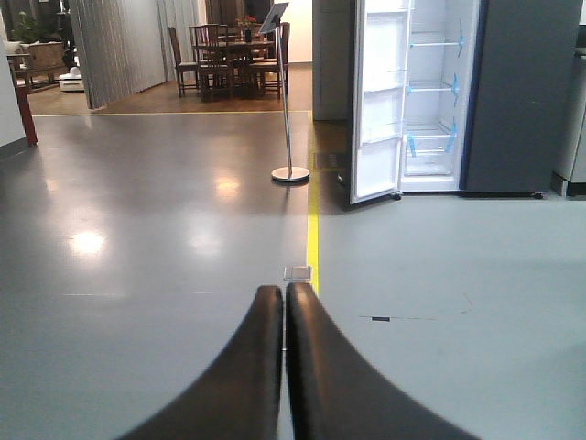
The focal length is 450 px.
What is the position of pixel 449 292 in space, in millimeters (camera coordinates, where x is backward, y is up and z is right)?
(-1726, -350, 631)

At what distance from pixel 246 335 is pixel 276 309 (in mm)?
12

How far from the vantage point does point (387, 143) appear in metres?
2.459

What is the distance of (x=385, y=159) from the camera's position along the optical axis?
8.175 ft

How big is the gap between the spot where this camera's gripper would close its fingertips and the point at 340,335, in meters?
0.034

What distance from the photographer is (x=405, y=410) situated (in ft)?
0.212

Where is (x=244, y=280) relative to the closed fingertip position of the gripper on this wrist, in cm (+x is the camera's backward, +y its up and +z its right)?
(-174.8, -30.2, -15.9)

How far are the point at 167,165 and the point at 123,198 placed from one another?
0.717m

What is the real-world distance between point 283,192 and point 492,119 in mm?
1240

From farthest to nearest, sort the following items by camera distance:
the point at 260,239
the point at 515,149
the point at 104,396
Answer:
the point at 515,149 → the point at 260,239 → the point at 104,396

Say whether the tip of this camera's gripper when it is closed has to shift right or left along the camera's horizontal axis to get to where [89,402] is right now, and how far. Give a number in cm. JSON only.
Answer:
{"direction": "left", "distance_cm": 54.7}

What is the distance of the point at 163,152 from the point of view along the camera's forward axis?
12.744 feet

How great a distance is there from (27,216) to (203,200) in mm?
1000

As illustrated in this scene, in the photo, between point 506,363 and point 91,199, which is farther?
point 91,199

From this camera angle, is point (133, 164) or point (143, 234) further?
point (133, 164)

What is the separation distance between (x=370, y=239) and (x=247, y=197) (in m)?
0.899

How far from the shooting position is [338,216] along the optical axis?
2.429 meters

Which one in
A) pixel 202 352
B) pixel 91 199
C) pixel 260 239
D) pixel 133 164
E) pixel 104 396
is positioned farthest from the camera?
pixel 133 164

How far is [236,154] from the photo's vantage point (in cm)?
370.6

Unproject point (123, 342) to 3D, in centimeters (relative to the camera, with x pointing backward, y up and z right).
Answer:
(-153.8, -47.8, -53.7)

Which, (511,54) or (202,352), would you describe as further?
(511,54)

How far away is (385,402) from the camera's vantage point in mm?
67

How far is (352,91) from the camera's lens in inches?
88.97

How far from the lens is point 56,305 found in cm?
176.4

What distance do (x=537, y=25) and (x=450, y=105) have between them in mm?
607

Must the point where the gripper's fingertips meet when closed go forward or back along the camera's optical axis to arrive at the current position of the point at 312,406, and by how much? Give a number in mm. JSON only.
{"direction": "back", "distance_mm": 54}

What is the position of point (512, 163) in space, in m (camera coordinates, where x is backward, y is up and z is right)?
(-2.523, 0.204, 1.271)
